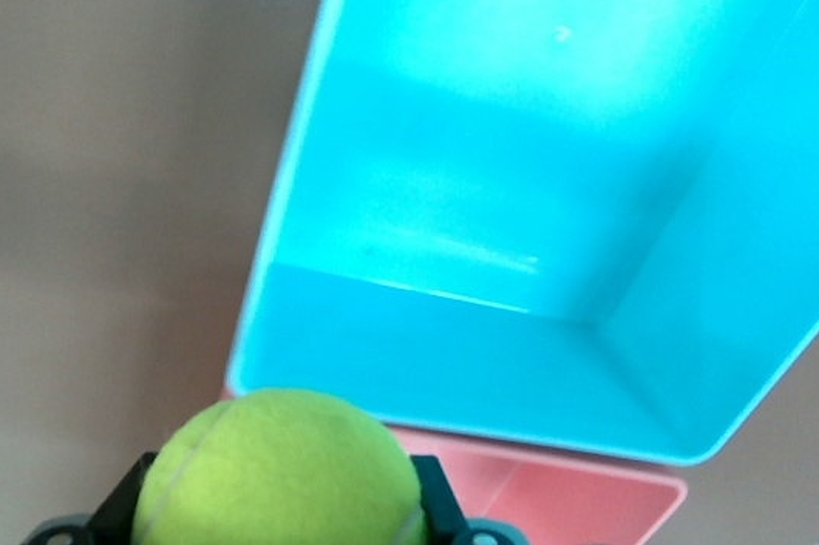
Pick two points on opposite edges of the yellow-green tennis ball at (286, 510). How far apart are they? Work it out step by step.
Real size ≈ 5.9 cm
Endpoints: (136, 510), (419, 510)
Apparent size = 419 - 136 = 283 px
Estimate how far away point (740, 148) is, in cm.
29.4
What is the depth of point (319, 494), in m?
0.116
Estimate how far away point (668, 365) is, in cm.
31.1
